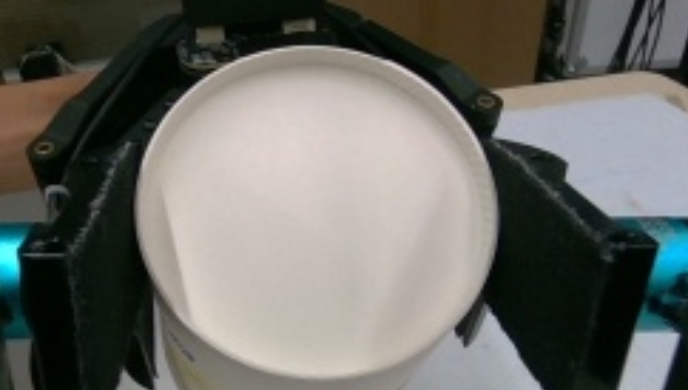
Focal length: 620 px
Question: Tell me the distance from the viewpoint to the point at (643, 277).
(A) 38mm
(B) 76mm
(C) 54mm
Answer: (B) 76mm

Question: What depth does the camera see the point at (655, 29) at?
(A) 1223mm
(B) 772mm
Answer: (A) 1223mm

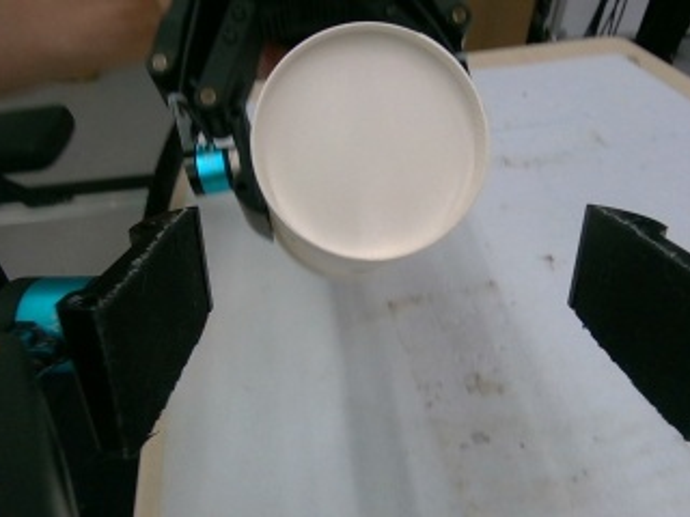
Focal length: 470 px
Question: Tell me the distance from the viewpoint to the point at (471, 408).
(A) 460mm
(B) 139mm
(C) 253mm
Answer: (C) 253mm

Question: What depth does the camera see the point at (406, 72) at?
(A) 163mm
(B) 774mm
(C) 274mm
(D) 461mm
Answer: (A) 163mm

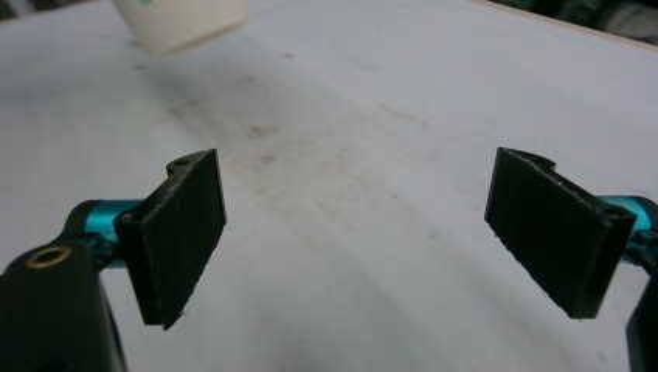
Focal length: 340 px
Question: Tell me the distance from the viewpoint to the point at (449, 168).
(A) 208mm
(B) 333mm
Answer: (A) 208mm

Question: What depth does the camera see the point at (210, 318) at?
(A) 148mm
(B) 210mm
Answer: (A) 148mm

